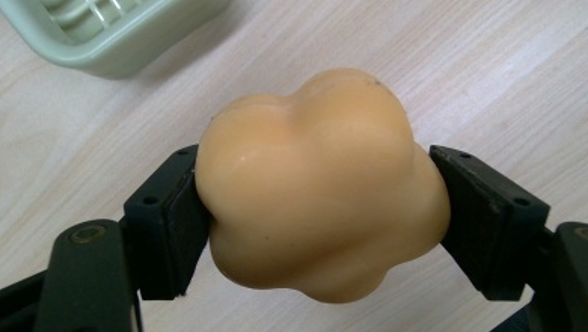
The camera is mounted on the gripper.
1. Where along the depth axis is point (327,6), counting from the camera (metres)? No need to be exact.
0.16 m
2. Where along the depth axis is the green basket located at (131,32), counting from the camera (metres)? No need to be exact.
0.13 m
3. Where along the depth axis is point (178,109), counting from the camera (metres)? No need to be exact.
0.16 m
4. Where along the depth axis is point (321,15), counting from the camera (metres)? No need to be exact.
0.16 m
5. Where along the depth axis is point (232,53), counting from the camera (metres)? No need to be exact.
0.16 m
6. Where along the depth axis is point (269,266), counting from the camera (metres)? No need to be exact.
0.08 m
